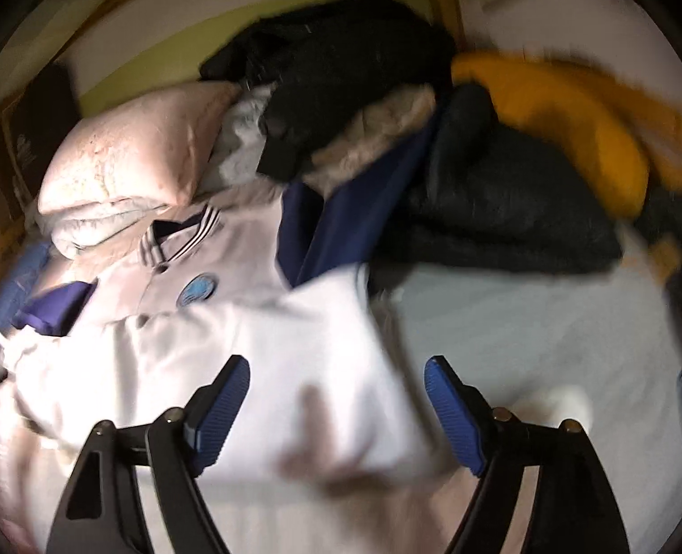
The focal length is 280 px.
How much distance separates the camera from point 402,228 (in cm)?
24.9

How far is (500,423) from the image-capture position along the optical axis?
65 millimetres

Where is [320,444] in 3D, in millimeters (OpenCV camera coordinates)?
(-14, 113, 160)

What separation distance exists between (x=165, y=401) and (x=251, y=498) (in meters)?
0.12

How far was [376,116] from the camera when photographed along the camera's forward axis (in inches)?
19.92

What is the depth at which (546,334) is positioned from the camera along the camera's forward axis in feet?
0.61

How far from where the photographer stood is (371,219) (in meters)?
0.22

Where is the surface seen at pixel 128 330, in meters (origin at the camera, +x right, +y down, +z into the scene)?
(-0.299, 0.073, 0.294)

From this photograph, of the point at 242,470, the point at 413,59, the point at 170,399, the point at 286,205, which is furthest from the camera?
the point at 413,59

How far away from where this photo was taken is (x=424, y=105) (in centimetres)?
51.3

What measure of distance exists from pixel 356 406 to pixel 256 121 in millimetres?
688

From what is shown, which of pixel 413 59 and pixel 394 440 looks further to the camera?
pixel 413 59

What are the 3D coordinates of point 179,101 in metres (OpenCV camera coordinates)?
(-0.410, -0.453, 0.503)

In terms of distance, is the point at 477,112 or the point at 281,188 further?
the point at 281,188

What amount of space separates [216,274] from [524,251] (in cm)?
35.9

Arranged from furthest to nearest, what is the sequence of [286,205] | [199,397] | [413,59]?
[413,59]
[286,205]
[199,397]

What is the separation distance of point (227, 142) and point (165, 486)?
2.422 ft

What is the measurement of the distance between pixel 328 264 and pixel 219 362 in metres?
0.14

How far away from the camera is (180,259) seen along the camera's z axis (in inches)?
15.44

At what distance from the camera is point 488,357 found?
0.19 m

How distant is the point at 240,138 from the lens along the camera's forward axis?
0.60 metres

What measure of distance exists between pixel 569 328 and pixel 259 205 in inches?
19.75

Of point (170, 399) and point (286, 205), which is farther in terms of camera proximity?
point (286, 205)
